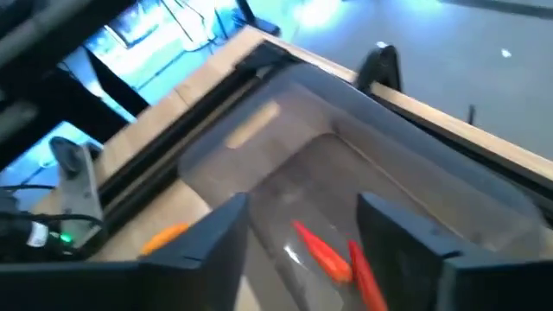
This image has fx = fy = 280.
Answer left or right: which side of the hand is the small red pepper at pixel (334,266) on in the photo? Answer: right
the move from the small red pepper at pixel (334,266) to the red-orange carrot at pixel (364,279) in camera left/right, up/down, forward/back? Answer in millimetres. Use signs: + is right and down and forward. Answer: (18, 3, -15)
